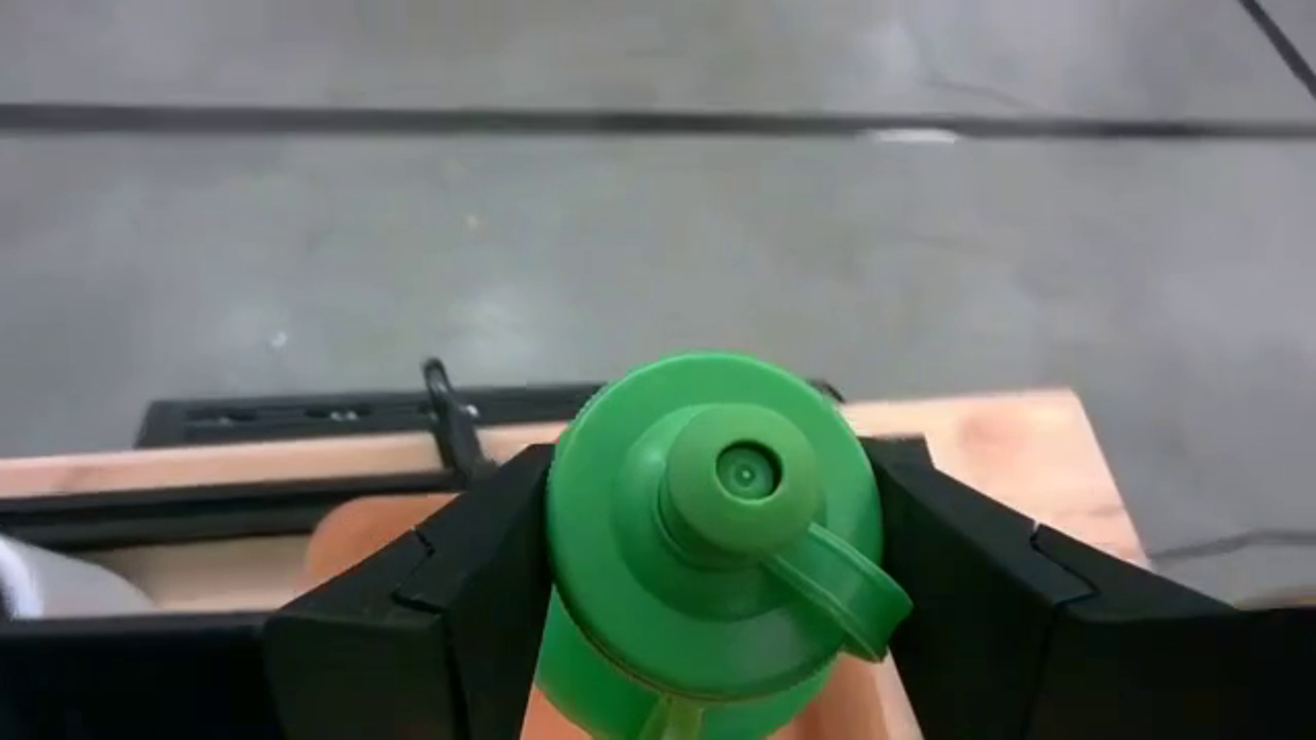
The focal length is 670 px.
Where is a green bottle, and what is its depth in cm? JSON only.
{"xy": [714, 510], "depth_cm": 7.6}
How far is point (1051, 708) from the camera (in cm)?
6.0
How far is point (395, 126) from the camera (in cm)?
151.1
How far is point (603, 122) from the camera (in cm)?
159.3
